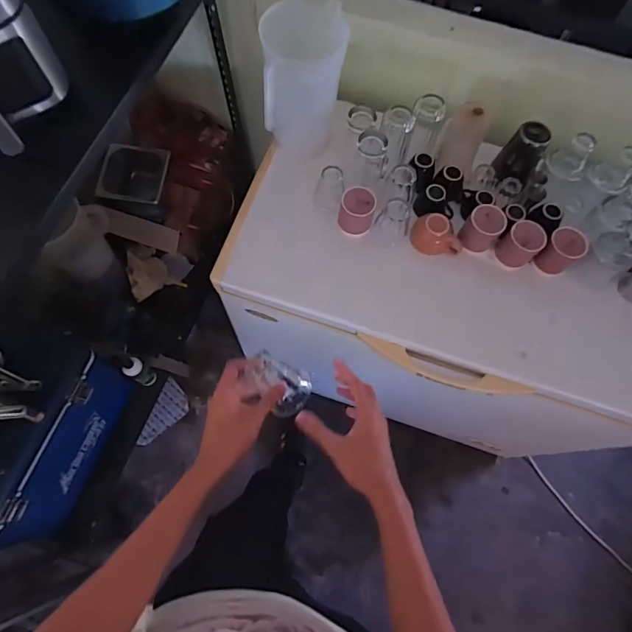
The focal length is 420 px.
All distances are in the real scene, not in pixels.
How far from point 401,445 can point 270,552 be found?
0.779 metres

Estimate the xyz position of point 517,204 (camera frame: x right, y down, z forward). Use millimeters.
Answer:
(418, -231, 868)

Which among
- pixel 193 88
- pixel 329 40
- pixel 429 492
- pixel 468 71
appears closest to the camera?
pixel 329 40

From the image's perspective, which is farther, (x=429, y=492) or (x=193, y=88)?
(x=429, y=492)

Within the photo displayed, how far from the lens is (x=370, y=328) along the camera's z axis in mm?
909

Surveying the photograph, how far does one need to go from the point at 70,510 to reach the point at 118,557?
2.588 feet

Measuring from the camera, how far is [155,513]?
45.6 cm

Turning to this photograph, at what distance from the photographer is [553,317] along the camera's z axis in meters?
0.844

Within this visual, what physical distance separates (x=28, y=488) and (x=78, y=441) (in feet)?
0.461

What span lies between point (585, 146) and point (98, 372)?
1139 millimetres

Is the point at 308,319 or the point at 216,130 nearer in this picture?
the point at 308,319

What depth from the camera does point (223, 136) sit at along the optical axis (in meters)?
1.286

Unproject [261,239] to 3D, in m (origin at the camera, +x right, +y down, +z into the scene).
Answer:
(-0.117, -0.166, 0.903)

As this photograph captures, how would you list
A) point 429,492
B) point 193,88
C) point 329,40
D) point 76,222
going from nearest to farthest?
point 329,40, point 76,222, point 193,88, point 429,492

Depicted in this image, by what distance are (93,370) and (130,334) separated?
0.353 m

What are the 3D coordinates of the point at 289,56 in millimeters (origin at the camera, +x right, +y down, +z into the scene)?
(-49, -485, 781)

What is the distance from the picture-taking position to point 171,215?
1.208 m

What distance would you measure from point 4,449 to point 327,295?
71.3cm

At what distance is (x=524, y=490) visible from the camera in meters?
1.438

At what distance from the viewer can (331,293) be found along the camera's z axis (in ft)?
3.000

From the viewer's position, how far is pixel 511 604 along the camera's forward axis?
4.385 feet

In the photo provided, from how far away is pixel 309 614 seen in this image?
1.535 ft

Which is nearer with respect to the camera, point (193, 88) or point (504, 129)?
point (504, 129)
